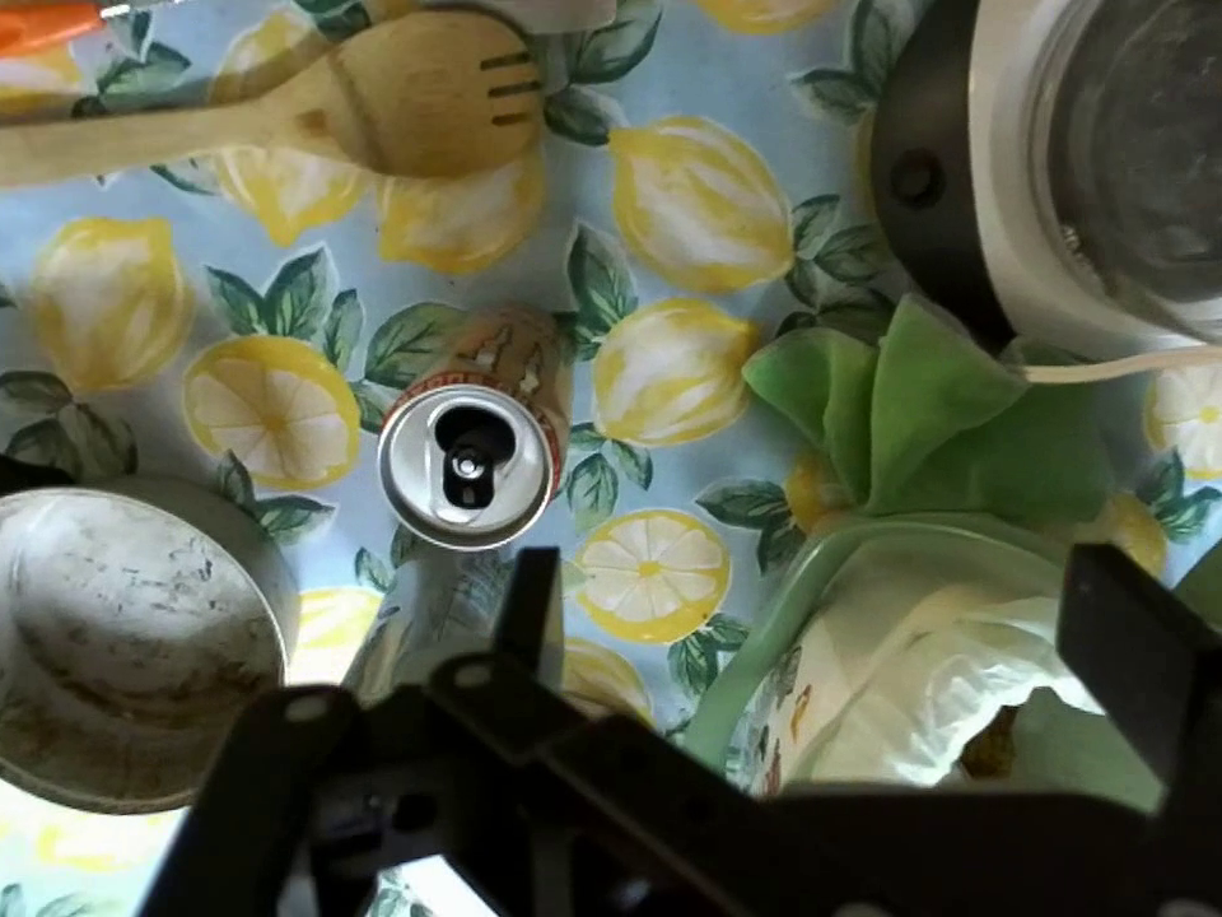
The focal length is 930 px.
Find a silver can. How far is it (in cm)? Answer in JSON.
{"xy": [475, 431], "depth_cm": 28.6}
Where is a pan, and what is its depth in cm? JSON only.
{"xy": [102, 596], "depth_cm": 45.8}
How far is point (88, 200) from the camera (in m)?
0.403
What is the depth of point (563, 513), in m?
0.457
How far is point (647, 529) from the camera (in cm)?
46.1
